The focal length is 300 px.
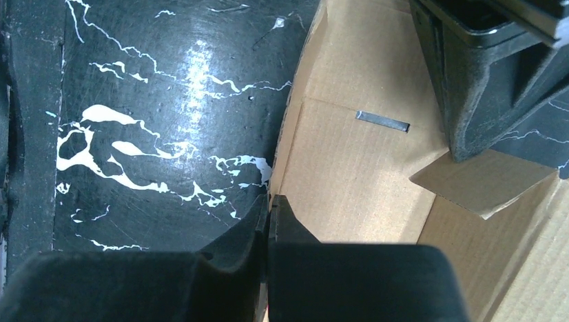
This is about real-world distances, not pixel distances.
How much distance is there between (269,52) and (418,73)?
0.250ft

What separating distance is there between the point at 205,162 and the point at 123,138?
4.3 cm

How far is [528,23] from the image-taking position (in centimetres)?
6.7

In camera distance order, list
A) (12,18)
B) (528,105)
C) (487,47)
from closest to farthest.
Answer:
(487,47)
(528,105)
(12,18)

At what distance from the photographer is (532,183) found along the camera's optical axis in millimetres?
111

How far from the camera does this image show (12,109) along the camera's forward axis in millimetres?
156

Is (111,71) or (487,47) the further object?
(111,71)

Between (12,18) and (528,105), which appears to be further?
(12,18)

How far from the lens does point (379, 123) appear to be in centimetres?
15.6

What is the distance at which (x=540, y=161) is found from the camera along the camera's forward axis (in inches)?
6.62

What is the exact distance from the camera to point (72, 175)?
15.8 cm

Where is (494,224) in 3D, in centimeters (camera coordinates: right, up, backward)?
(9.1, -2.8, -12.8)

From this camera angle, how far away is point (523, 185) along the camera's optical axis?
0.113 metres

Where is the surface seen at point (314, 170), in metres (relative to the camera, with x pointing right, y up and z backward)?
(0.016, -0.005, -0.162)

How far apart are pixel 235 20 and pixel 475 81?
0.106 metres

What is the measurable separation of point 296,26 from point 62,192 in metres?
0.151

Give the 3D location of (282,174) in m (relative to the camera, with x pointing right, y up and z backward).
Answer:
(-0.001, -0.007, -0.163)

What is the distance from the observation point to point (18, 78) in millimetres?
152

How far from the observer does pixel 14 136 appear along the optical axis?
0.525 feet

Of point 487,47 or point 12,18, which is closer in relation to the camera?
point 487,47

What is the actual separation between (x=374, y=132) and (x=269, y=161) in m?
0.058

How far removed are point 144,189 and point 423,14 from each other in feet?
0.506

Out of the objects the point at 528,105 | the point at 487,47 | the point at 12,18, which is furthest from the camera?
the point at 12,18
